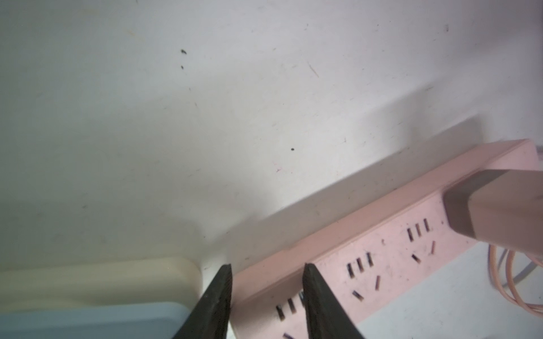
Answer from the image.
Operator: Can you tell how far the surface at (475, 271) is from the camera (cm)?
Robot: About 16.2 cm.
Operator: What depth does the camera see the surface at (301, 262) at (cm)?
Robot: I'd say 10.1 cm.
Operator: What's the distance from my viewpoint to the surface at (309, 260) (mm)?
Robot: That's 101 mm.
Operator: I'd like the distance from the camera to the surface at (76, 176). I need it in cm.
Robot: It's 9.6 cm away.
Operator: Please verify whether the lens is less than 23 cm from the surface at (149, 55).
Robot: Yep.
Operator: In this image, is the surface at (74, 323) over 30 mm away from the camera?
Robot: Yep.
